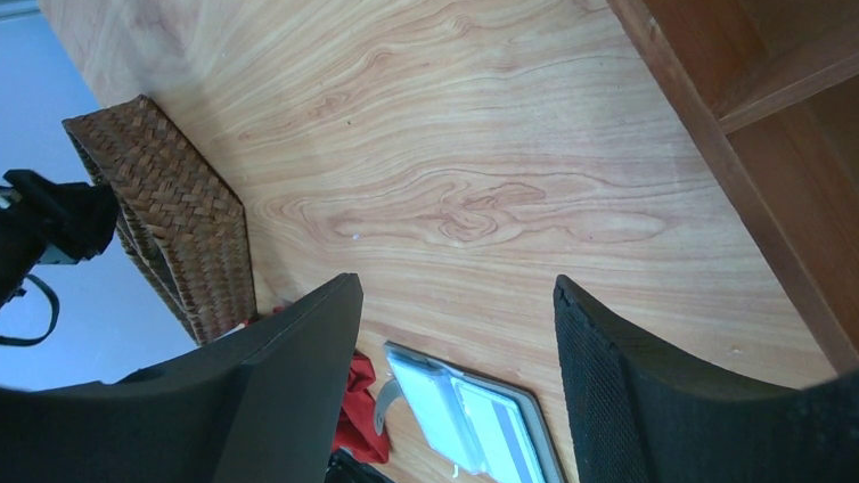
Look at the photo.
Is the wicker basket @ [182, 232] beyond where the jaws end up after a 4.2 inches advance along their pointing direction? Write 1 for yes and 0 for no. 1
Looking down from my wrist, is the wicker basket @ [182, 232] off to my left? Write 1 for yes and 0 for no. 1
